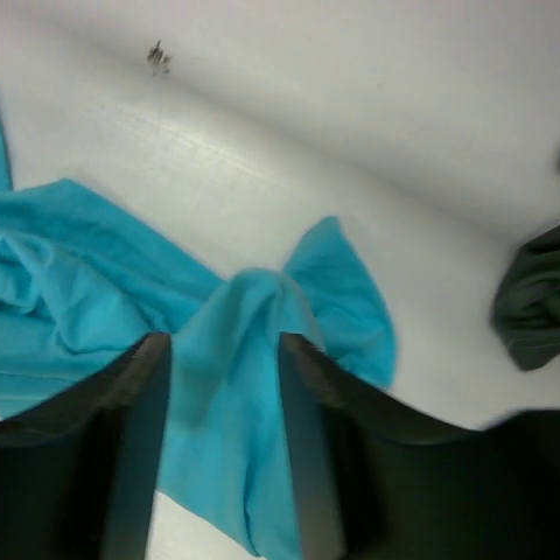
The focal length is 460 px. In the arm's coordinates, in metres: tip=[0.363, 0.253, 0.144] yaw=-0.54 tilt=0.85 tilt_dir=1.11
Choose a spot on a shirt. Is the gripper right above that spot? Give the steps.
Shirt: at (228, 385)
Spot straight below the gripper: (242, 314)
Error right in the image ≈ -0.007 m
Error up in the image ≈ -0.038 m
Image right, in the arm's axes = (cos(yaw), sin(yaw)) = (cos(-0.54), sin(-0.54)) = (0.858, -0.514)
Image up, in the arm's axes = (-sin(yaw), cos(yaw)) = (0.514, 0.858)
Move = error right × image right + error up × image up = -0.007 × (0.858, -0.514) + (-0.038) × (0.514, 0.858) = (-0.026, -0.029) m
New position = tip + move = (0.363, 0.253) + (-0.026, -0.029) = (0.337, 0.224) m
Length of the move = √((-0.026)² + (-0.029)²) = 0.039 m
Lined up (within 0.02 m)? 0.039 ≥ 0.02, so no
